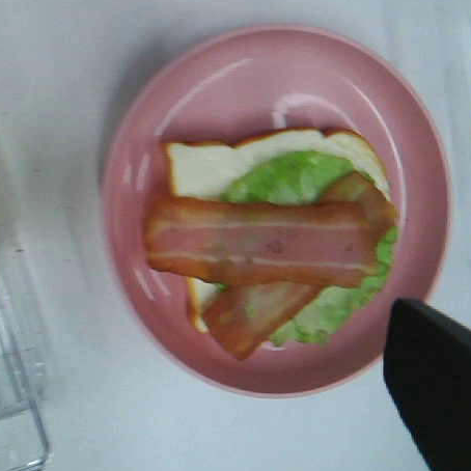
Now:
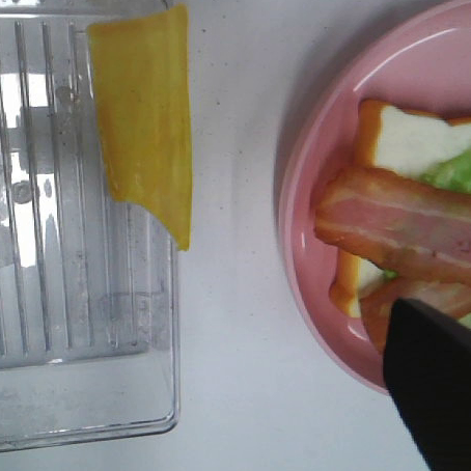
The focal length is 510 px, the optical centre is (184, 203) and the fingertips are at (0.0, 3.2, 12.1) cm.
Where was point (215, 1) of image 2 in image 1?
[6, 88]
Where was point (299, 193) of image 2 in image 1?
[125, 232]
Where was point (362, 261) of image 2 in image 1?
[195, 280]
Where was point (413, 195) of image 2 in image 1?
[214, 213]
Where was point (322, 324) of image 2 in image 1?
[181, 346]
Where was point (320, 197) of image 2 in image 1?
[144, 232]
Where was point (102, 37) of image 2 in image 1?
out of view
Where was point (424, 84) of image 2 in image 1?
[212, 118]
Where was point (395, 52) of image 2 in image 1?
[180, 94]
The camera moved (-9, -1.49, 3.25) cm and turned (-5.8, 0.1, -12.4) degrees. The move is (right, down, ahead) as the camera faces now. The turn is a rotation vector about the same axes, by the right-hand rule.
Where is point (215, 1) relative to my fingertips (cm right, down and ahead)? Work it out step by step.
Match in image 1: (6, 88)
Lens distortion: small
With the camera's turn undone = (6, 88) rotated by (5.8, -0.1, 12.4) degrees = (35, -5)
Parallax in x = 35 − 215 = -180 px
Pixels from centre = 35 − 184 = -149 px
Depth = (focal length × move right − pixels from centre × move ahead) ÷ parallax = (510 × (-9) − (-149) × 3.25) ÷ (-180) = (-4590 − (-484.25)) ÷ (-180) = -4105.75 ÷ (-180) = 22.8 cm
Right of the camera ≈ 1.3 cm
Down from the camera ≈ -8.9 cm
From the fingertips = (right, down, depth) − fingertips = (1.3, -8.9, 22.8) − (0.0, 3.2, 12.1) = (1.3, -12.1, 10.7) cm
Is that point where the fingertips would close? no
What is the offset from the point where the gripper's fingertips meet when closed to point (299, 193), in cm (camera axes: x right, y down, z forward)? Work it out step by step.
Match in image 1: (125, 232)
Lens distortion: small
With the camera's turn undone = (125, 232) rotated by (5.8, -0.1, 12.4) degrees = (125, 167)
Parallax in x = 125 − 299 = -174 px
Pixels from centre = 125 − 184 = -59 px
Depth = (focal length × move right − pixels from centre × move ahead) ÷ parallax = (510 × (-9) − (-59) × 3.25) ÷ (-174) = (-4590 − (-191.75)) ÷ (-174) = -4398.25 ÷ (-174) = 25.3 cm
Right of the camera = (x − centre x) × depth ÷ focal length = (299 − 184) × 25.3 ÷ 510 = 5.7 cm
Down from the camera = (y − centre y) × depth ÷ focal length = (193 − 203) × 25.3 ÷ 510 = -0.5 cm
From the fingertips = (right, down, depth) − fingertips = (5.7, -0.5, 25.3) − (0.0, 3.2, 12.1) = (5.7, -3.7, 13.2) cm
Is that point where the fingertips would close? no
